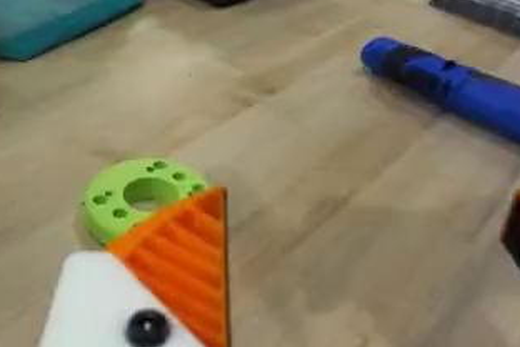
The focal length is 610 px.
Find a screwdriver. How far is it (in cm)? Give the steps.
Position in the image: (495, 104)
Edge pixels: (465, 118), (484, 73)
Size in the image = sqrt((484 - 465)^2 + (118 - 73)^2) = 49 px
Real size ≈ 4.4 cm
Depth = focal length * real size / size in the image = 610 * 4.4 / 49 = 54.8 cm
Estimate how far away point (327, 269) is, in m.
0.40
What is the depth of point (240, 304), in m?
0.37
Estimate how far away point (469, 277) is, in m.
0.41
